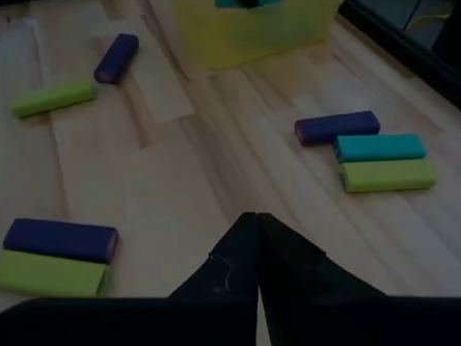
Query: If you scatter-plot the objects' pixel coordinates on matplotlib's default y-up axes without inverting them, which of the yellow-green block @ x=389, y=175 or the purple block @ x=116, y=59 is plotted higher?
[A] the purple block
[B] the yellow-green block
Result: B
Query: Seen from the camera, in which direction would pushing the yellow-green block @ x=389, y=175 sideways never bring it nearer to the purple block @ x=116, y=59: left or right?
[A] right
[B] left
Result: A
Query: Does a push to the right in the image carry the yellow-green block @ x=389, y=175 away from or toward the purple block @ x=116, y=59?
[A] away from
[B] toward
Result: A
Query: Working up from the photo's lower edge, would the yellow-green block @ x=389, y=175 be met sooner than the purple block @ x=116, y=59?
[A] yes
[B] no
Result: A
